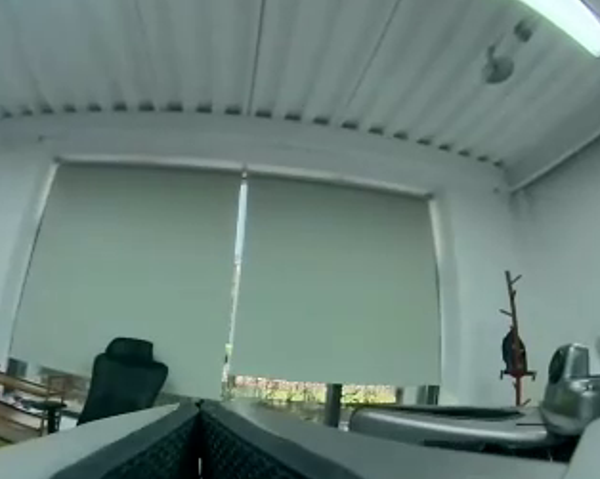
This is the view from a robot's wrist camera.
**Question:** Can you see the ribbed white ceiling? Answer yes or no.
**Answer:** yes

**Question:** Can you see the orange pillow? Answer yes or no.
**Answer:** no

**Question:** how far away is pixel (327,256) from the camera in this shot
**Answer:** approx. 2.36 m

